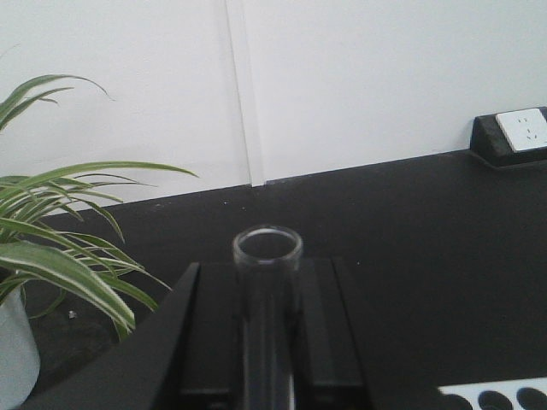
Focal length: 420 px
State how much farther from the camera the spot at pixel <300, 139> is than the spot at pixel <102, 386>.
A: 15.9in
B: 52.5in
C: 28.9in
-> C
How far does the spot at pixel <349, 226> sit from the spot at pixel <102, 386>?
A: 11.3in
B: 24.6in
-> B
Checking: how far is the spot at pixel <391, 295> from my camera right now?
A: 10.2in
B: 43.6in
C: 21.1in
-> C
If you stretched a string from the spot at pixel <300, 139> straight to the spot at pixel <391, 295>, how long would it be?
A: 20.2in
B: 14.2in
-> B
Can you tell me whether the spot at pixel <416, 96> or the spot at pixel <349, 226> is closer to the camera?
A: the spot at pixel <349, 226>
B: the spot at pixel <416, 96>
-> A
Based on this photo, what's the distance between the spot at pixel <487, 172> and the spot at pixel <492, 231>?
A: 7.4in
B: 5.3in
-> A
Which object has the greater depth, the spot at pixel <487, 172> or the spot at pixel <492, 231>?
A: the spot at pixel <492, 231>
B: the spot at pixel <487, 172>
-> B
